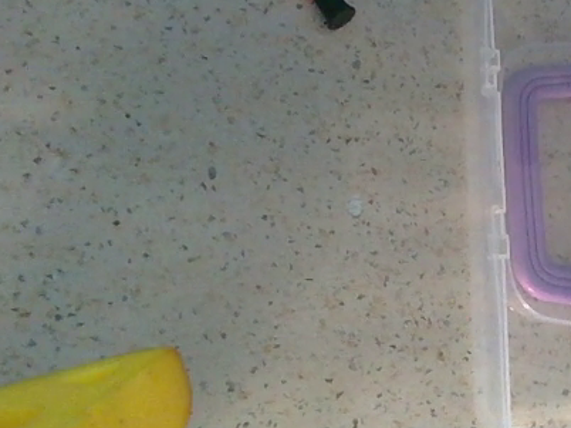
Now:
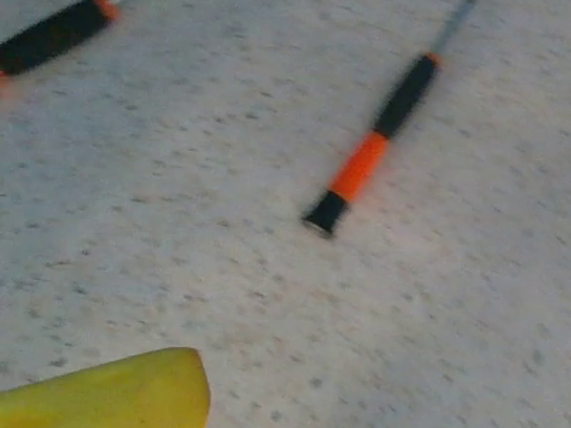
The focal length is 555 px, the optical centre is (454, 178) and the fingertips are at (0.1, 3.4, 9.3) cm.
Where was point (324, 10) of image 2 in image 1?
out of view
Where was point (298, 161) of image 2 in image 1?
out of view
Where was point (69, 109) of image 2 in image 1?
out of view
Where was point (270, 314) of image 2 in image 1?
out of view
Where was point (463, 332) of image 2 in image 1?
[118, 173]
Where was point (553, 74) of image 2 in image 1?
out of view
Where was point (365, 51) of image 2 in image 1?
out of view
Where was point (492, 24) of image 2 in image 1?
out of view
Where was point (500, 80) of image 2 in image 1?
out of view
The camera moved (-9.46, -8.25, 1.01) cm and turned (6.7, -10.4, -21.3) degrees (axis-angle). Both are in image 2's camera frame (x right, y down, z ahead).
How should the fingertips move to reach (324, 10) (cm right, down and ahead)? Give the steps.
Same point in image 1: out of view, so can't triangulate
Estimated depth: about 25.2 cm
Right of the camera = (x - centre x) * depth / focal length = (324 - 454) * 25.2 / 555 = -5.9 cm
Down from the camera = (y - centre y) * depth / focal length = (10 - 178) * 25.2 / 555 = -7.6 cm
Offset = (right, down, depth) - fingertips = (-5.9, -7.6, 25.2) - (0.1, 3.4, 9.3) = (-6.0, -11.0, 15.9) cm
Would closing now pinch that exact spot? no
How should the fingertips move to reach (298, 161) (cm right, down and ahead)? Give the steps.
Same point in image 1: out of view, so can't triangulate
Estimated depth: about 23.5 cm
Right of the camera = (x - centre x) * depth / focal length = (298 - 454) * 23.5 / 555 = -6.6 cm
Down from the camera = (y - centre y) * depth / focal length = (161 - 178) * 23.5 / 555 = -0.7 cm
Offset = (right, down, depth) - fingertips = (-6.6, -0.7, 23.5) - (0.1, 3.4, 9.3) = (-6.7, -4.1, 14.2) cm
Would closing now pinch that exact spot? no
